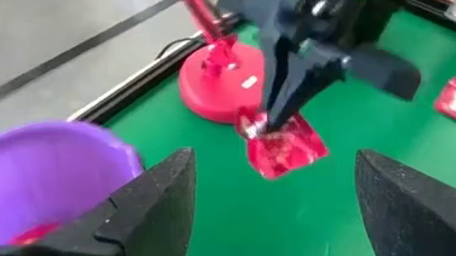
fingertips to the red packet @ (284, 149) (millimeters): 223
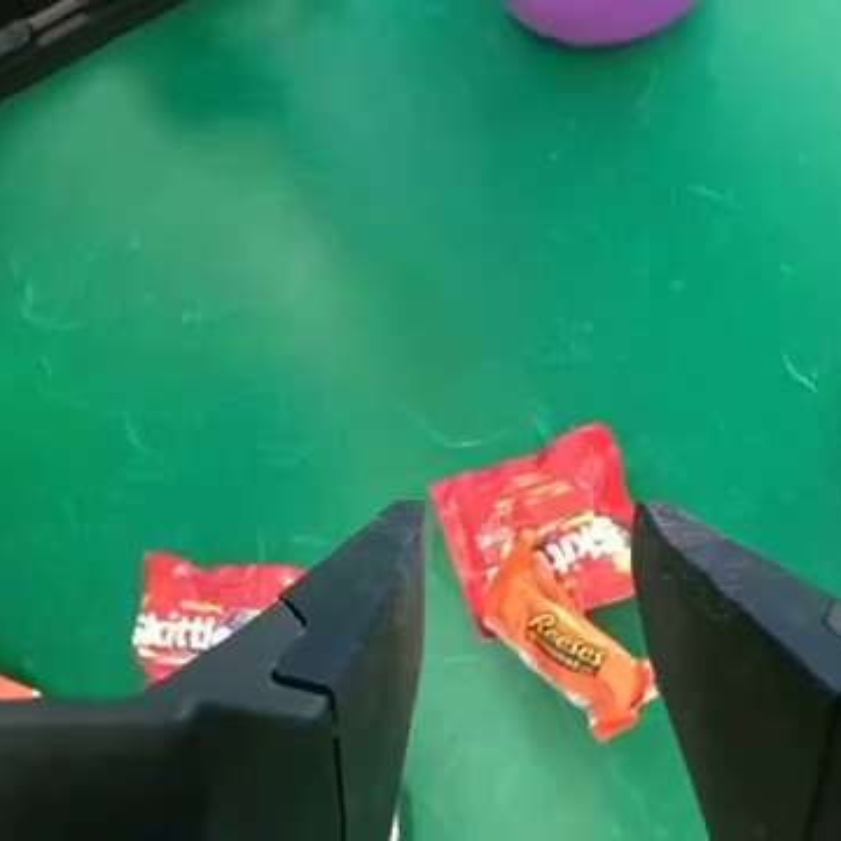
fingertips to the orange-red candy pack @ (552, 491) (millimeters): 212
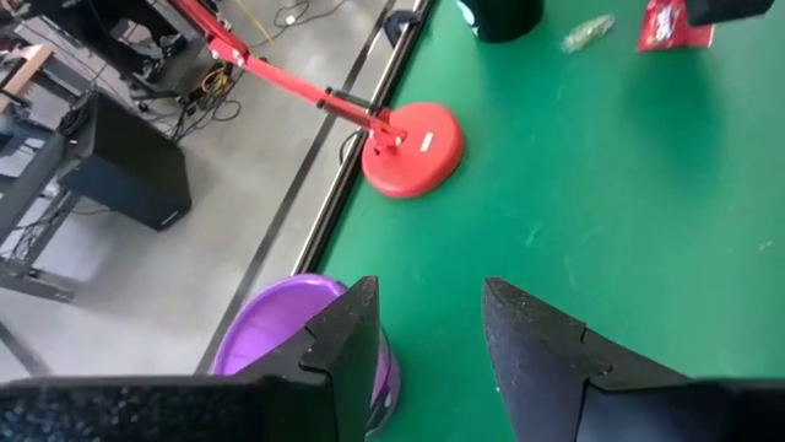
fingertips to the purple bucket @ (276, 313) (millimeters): 329
